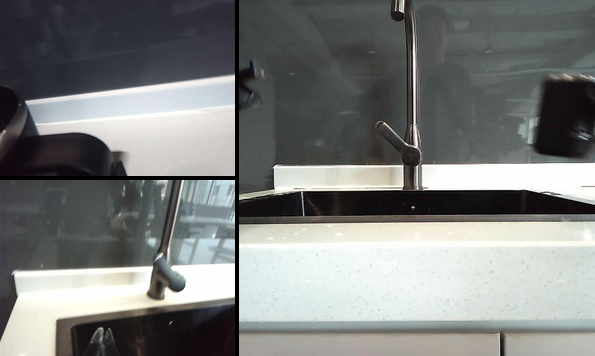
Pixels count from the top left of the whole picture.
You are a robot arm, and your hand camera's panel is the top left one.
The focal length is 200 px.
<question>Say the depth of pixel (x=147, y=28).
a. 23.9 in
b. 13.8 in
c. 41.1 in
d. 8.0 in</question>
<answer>b</answer>
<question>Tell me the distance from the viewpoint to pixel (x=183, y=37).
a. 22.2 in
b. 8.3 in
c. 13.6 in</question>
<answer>c</answer>
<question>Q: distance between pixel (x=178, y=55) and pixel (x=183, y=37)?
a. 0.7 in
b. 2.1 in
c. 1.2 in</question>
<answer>c</answer>
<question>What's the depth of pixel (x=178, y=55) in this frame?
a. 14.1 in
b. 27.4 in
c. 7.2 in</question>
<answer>a</answer>
